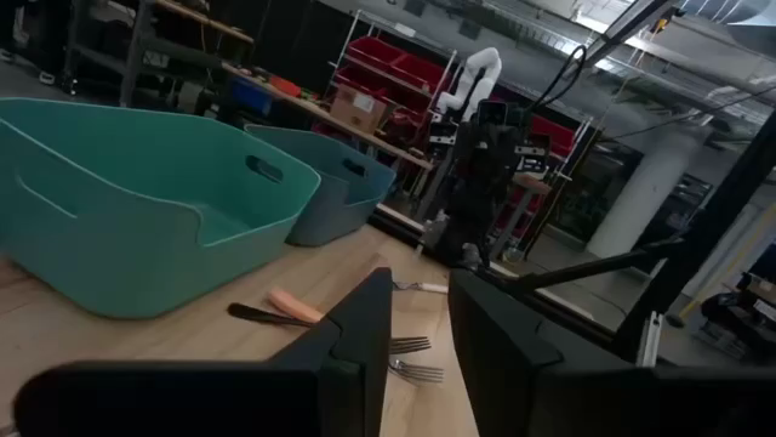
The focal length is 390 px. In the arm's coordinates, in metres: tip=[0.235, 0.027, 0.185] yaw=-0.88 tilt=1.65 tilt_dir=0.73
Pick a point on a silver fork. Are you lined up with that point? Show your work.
Silver fork: at (424, 374)
Where the gripper would land if it went straight down: below the picture
Error right in the picture ≈ 0.120 m
Error up in the picture ≈ 0.265 m
Picture right, in the arm's axes = (cos(yaw), sin(yaw)) = (cos(-0.88), sin(-0.88)) = (0.637, -0.771)
Picture up, in the arm's axes = (-sin(yaw), cos(yaw)) = (0.771, 0.637)
Move = error right · picture right + error up · picture up = 0.120 · (0.637, -0.771) + 0.265 · (0.771, 0.637) = (0.281, 0.076) m
Target = tip + move = (0.235, 0.027) + (0.281, 0.076) = (0.516, 0.103) m
Length of the move = √(0.281² + 0.076²) = 0.291 m
Lined up (within 0.02 m)? 0.291 ≥ 0.02, so no
